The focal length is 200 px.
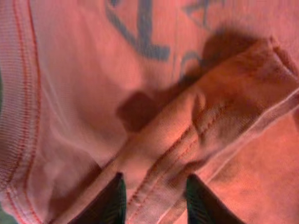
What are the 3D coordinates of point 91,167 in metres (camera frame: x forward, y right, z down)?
(0.115, -0.032, 0.031)

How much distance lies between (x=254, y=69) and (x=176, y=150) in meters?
0.054

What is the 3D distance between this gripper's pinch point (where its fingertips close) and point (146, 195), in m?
0.017

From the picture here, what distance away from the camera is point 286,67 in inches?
3.57

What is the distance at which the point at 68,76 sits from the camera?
0.346 ft

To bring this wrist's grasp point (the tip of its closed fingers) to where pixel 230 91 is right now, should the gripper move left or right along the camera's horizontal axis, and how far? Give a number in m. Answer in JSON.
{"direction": "right", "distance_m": 0.035}

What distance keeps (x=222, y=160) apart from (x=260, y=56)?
0.055 m

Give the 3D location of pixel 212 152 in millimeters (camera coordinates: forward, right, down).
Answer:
(98, 31, 20)

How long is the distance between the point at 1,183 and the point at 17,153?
17 millimetres

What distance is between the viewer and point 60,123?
0.361ft

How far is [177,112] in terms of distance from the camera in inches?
3.90

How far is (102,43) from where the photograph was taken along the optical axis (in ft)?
0.330

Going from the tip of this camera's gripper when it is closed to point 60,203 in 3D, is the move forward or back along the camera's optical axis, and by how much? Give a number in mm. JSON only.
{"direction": "forward", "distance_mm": 24}

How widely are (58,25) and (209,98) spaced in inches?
3.20

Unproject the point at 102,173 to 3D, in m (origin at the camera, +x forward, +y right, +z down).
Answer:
(0.112, -0.026, 0.034)

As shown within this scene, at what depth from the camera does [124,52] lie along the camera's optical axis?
0.329ft

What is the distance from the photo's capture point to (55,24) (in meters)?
0.099

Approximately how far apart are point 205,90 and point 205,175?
46 mm

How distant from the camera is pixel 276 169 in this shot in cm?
10.8

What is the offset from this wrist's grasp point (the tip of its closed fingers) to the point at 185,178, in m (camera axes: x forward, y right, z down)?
(0.009, 0.016, 0.001)

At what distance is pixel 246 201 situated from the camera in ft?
0.372

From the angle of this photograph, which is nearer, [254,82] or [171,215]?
[254,82]

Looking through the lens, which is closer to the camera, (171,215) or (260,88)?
(260,88)

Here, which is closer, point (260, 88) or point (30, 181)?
point (260, 88)

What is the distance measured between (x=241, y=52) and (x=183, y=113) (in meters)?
0.040
